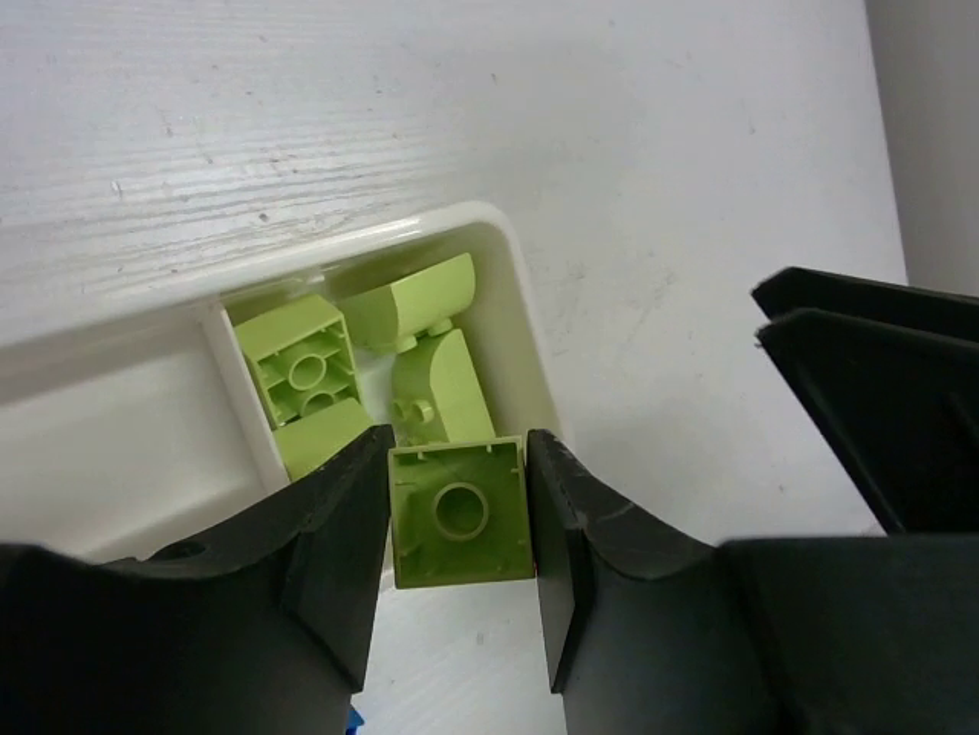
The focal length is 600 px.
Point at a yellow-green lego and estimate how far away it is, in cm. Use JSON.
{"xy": [389, 314], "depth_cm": 18.7}
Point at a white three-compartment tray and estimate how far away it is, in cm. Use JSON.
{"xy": [138, 443], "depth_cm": 18.6}
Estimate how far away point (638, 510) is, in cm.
9.3
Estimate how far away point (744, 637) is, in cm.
3.6
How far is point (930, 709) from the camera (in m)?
0.029
